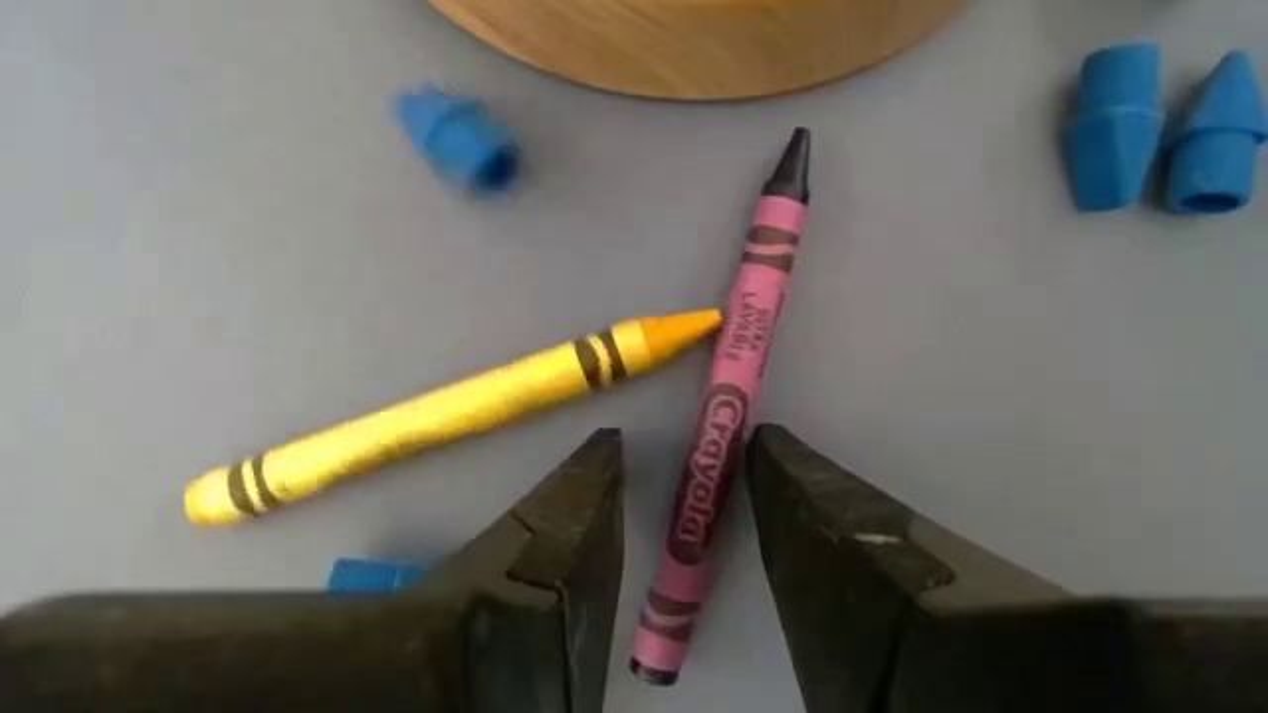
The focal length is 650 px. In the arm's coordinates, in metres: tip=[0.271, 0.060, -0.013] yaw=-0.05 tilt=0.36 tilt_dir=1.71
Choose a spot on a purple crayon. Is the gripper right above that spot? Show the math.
Purple crayon: pixel (722, 397)
Where the gripper would land: (695, 464)
Error right in the image ≈ 0.004 m
Error up in the image ≈ 0.011 m
Image right, in the arm's axes = (cos(yaw), sin(yaw)) = (cos(-0.05), sin(-0.05)) = (0.999, -0.050)
Image up, in the arm's axes = (-sin(yaw), cos(yaw)) = (0.050, 0.999)
Move = error right × image right + error up × image up = 0.004 × (0.999, -0.050) + 0.011 × (0.050, 0.999) = (0.005, 0.011) m
Target = tip + move = (0.271, 0.060) + (0.005, 0.011) = (0.276, 0.071) m
Distance to move = √(0.005² + 0.011²) = 0.012 m
Lined up (within 0.02 m)? 0.012 < 0.02, so yes
